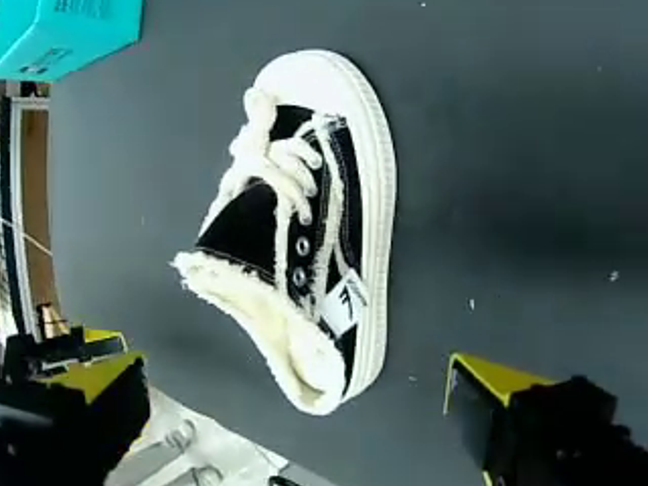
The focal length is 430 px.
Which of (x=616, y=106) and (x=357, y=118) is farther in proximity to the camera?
(x=357, y=118)

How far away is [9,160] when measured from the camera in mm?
1102

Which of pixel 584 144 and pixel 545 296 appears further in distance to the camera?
pixel 545 296

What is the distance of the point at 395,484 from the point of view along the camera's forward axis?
0.327m

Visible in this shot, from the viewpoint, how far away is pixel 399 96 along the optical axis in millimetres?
280

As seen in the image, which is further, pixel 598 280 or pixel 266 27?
pixel 266 27

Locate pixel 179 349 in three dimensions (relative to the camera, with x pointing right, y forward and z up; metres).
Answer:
(-0.171, 0.481, -0.131)

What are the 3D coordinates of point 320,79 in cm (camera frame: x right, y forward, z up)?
(-0.1, 26.4, 10.6)

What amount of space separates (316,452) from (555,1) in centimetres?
41.4

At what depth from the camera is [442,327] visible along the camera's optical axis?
28.7 cm

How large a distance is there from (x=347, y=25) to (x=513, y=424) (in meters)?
0.298

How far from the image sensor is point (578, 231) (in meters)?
0.225

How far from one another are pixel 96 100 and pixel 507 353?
60.9 centimetres

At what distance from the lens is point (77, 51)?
0.470 meters

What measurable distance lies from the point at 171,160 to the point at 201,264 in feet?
0.863

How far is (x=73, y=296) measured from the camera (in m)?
0.673

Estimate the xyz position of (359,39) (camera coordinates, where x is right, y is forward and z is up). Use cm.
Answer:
(2.8, 28.9, 15.0)

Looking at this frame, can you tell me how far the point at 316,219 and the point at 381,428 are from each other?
0.189m

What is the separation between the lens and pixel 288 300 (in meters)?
0.230

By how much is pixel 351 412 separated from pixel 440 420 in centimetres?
8.1

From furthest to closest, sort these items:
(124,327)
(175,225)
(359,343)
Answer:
(124,327)
(175,225)
(359,343)

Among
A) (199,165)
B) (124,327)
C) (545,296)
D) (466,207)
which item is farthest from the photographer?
(124,327)

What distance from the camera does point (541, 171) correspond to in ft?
0.765
